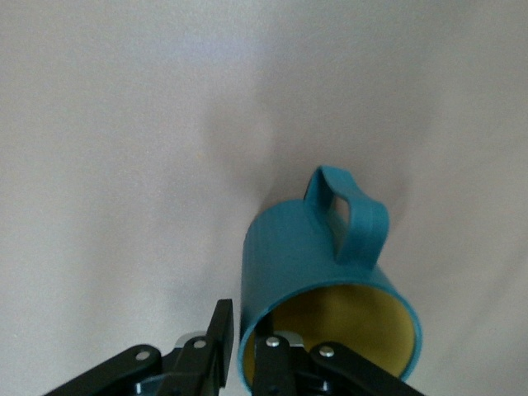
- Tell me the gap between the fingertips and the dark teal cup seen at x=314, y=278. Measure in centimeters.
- ~5.9 centimeters
